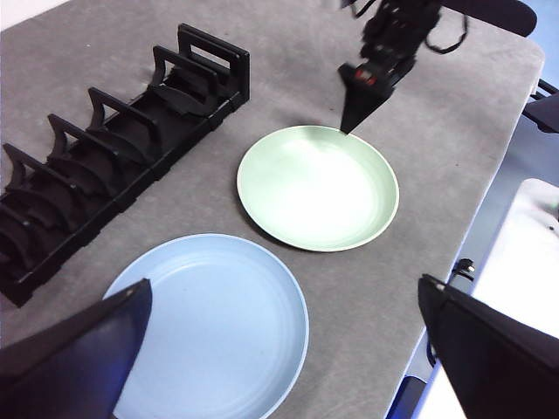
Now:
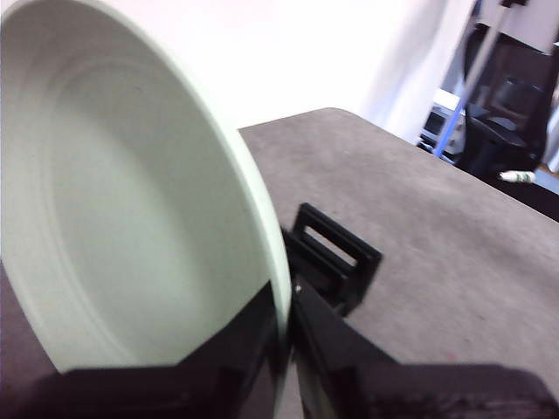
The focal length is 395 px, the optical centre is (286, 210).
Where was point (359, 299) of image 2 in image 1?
[244, 96]
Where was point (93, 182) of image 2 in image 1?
out of view
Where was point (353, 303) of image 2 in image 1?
[238, 100]
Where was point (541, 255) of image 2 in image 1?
hidden
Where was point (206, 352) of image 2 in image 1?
on the gripper
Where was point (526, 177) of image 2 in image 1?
out of view
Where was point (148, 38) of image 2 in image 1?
out of view
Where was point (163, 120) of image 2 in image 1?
out of view
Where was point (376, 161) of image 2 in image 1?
out of view
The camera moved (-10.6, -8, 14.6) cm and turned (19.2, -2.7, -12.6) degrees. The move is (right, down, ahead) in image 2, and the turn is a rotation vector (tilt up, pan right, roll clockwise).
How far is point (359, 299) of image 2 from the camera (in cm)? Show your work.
In image 1: (244, 96)
Lens distortion: small
Without the rotation = (244, 96) rotated by (-19.2, 2.7, 12.6) degrees = (275, 226)
Disparity in x = 275 − 359 = -84 px
Pixels from centre = 275 − 286 = -11 px
Depth = (focal length × move right − pixels from centre × move ahead) ÷ disparity = (395 × (-10.6) − (-11) × 14.6) ÷ (-84) = (-4187 − (-160.6)) ÷ (-84) = -4026.4 ÷ (-84) = 47.9 cm
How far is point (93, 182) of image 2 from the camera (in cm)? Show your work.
In image 1: out of view, so can't triangulate
Depth ≈ 17.8 cm
